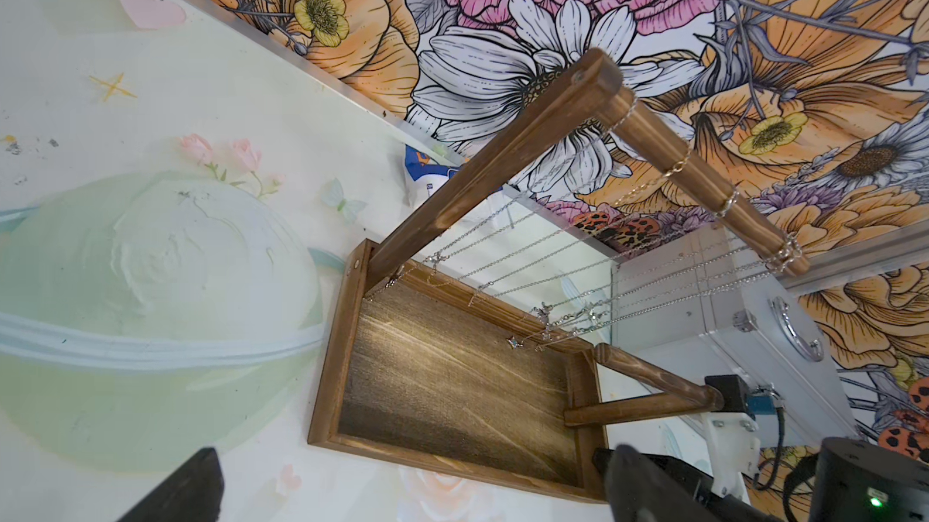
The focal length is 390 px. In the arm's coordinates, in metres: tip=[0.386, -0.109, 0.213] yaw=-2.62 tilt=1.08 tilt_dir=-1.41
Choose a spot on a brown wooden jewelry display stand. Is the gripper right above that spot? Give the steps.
Brown wooden jewelry display stand: at (429, 397)
Spot straight below the gripper: (238, 476)
Error right in the picture ~ 0.147 m
Error up in the picture ~ 0.057 m
Picture right, in the arm's axes = (cos(yaw), sin(yaw)) = (cos(-2.62), sin(-2.62)) = (-0.867, -0.498)
Picture up, in the arm's axes = (-sin(yaw), cos(yaw)) = (0.498, -0.867)
Move = error right * picture right + error up * picture up = 0.147 * (-0.867, -0.498) + 0.057 * (0.498, -0.867) = (-0.099, -0.123) m
New position = tip + move = (0.386, -0.109) + (-0.099, -0.123) = (0.287, -0.232) m
Distance to move = sqrt((-0.099)**2 + (-0.123)**2) = 0.158 m
Lined up (within 0.02 m)? 0.158 >= 0.02, so no
